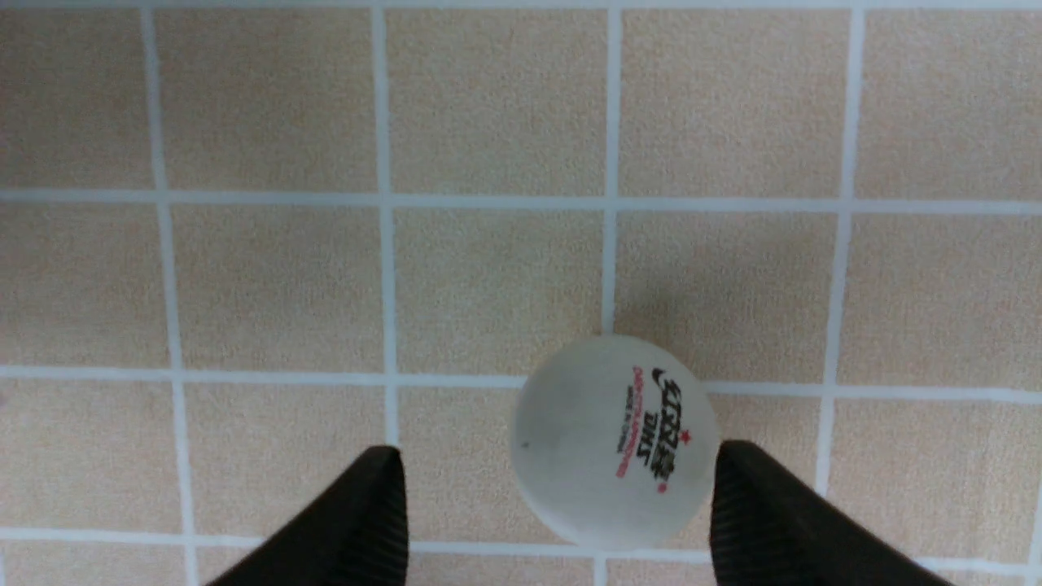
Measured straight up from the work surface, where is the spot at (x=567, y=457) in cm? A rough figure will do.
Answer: 4
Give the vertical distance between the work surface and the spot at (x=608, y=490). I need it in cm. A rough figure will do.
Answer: 4
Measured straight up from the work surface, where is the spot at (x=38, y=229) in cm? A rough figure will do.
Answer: 0
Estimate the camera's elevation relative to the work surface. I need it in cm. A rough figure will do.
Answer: 16
